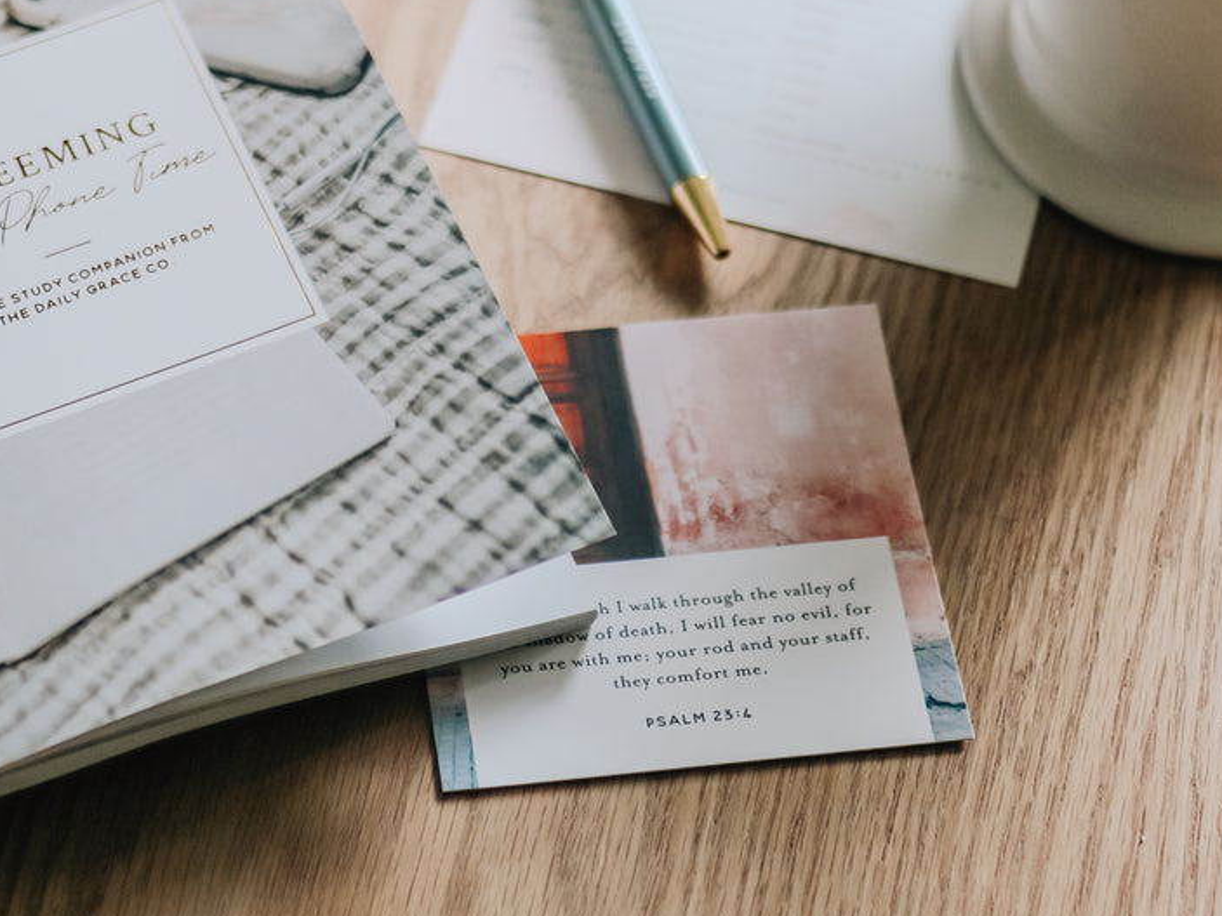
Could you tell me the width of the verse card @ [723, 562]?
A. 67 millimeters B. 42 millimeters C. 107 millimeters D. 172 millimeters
C.
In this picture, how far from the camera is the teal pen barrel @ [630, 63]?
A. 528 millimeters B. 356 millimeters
A.
